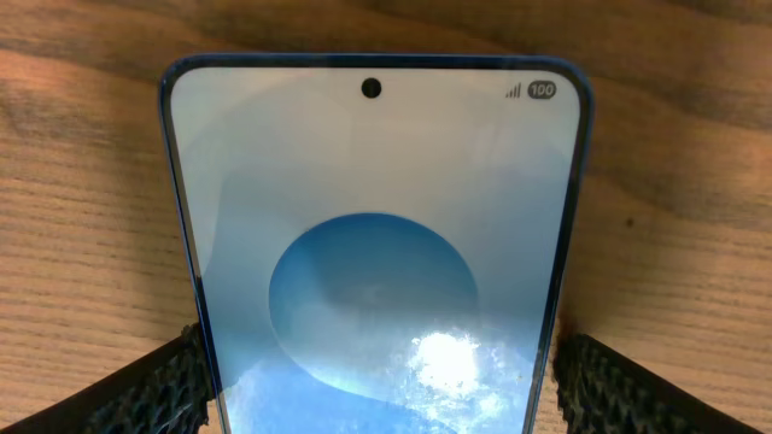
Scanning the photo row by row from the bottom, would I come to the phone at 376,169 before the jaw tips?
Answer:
No.
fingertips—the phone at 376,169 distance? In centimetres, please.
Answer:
About 4.9 centimetres straight-line.
